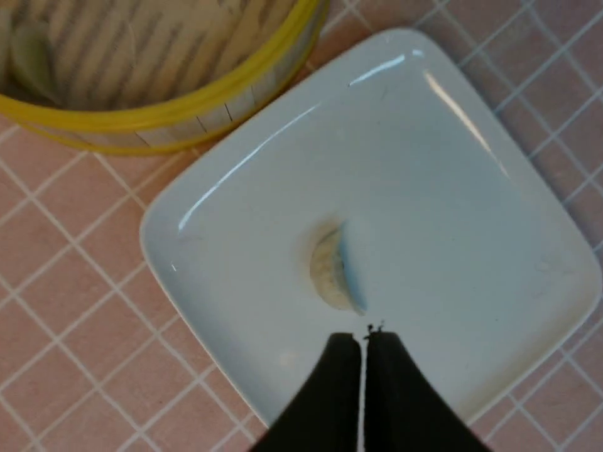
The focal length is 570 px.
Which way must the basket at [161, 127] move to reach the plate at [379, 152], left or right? right
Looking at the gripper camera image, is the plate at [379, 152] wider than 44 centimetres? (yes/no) No
